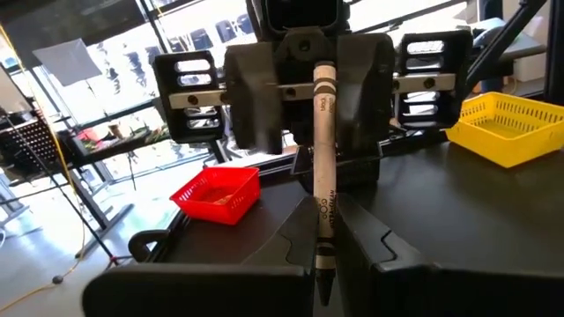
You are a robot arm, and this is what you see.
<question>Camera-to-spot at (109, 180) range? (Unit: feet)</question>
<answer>12 feet</answer>
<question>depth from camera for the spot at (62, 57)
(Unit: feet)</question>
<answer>9 feet</answer>
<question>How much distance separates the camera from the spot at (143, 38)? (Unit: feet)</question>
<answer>10 feet</answer>
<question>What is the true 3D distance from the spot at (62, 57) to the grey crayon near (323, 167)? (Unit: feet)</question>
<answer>12 feet</answer>
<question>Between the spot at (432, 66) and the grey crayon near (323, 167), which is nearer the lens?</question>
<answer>The grey crayon near (323, 167)</answer>
